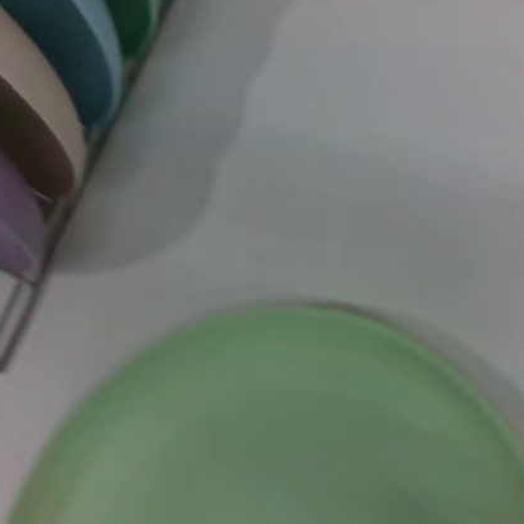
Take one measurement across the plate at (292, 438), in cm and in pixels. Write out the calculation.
Real span ≈ 19.3 cm
Edges: (56, 438), (513, 438)
Apparent span = 513 − 56 = 457 px
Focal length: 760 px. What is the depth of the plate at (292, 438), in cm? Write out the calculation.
Depth = focal length × real span ÷ apparent span = 760 × 19.3 ÷ 457 = 32.1 cm
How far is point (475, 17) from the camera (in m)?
0.337
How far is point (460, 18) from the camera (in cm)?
33.9
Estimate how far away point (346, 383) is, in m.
0.303
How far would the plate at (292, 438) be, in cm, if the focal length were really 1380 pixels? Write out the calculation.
Depth = focal length × real span ÷ apparent span = 1380 × 19.3 ÷ 457 = 58.3 cm
